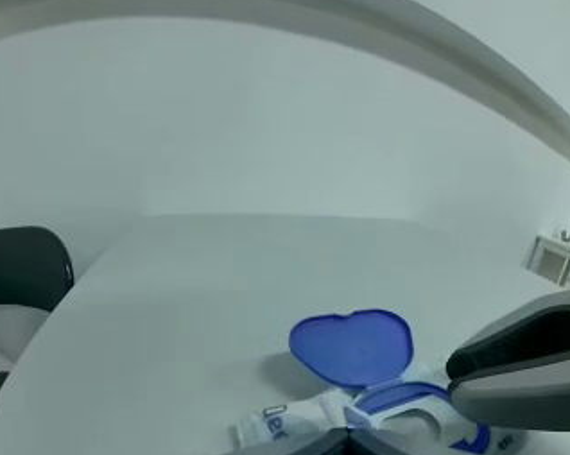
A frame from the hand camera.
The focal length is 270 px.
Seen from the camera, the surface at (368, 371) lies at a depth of 17.2 cm.
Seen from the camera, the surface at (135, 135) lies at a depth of 75.2 cm.
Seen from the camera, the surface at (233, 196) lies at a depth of 86.6 cm.
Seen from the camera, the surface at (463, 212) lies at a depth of 110.3 cm.
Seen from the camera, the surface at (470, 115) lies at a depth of 97.5 cm.
